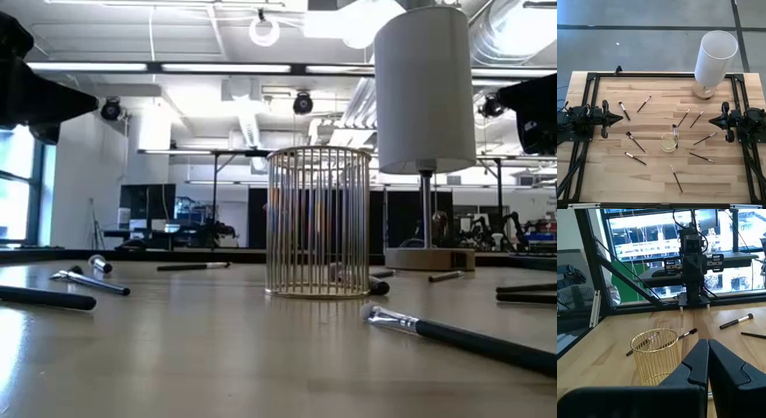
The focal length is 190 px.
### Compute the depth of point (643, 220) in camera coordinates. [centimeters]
319.9 centimeters

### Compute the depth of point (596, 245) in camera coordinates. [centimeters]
70.3 centimeters

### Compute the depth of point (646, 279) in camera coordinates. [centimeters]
120.4 centimeters

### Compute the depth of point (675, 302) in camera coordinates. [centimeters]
80.8 centimeters

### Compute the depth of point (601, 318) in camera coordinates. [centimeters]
77.9 centimeters

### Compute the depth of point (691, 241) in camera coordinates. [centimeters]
55.7 centimeters

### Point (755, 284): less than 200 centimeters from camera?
no

